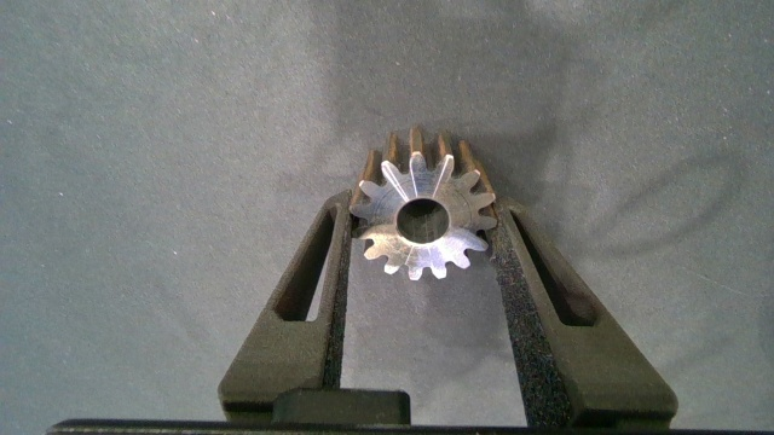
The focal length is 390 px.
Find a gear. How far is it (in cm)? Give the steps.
Position in the image: (420, 212)
Endpoints: (384, 175), (468, 260)
Apparent size = √((468 - 384)² + (260 - 175)²) = 120 px
Actual size ≈ 3.6 cm
Depth = focal length · actual size / apparent size = 390 · 3.6 / 120 = 11.7 cm
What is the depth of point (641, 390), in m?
0.065
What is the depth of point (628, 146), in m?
0.128
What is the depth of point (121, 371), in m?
0.193
